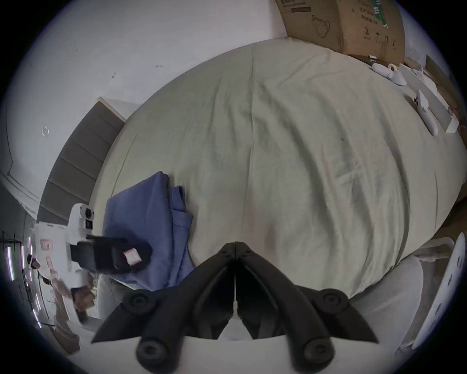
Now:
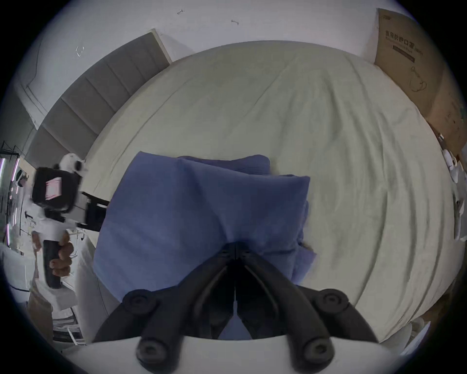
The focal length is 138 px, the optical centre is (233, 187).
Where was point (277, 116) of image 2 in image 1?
[176, 143]
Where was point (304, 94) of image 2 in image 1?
[195, 114]
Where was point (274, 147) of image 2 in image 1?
[173, 164]
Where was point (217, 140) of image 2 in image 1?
[149, 174]
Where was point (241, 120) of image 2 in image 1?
[159, 156]
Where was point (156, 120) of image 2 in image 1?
[122, 175]
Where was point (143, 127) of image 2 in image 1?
[116, 183]
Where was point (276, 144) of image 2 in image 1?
[174, 161]
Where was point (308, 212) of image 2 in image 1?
[188, 191]
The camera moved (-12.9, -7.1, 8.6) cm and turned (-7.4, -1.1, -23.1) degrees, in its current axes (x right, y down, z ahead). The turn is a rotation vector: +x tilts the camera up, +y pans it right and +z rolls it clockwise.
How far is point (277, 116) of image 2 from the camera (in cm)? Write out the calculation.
Same point in image 1: (176, 143)
Lens distortion: too large to triangulate
Depth by eye: about 17.7 cm
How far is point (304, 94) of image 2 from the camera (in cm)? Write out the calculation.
Same point in image 1: (195, 114)
Lens distortion: too large to triangulate
Depth by eye: about 18.9 cm
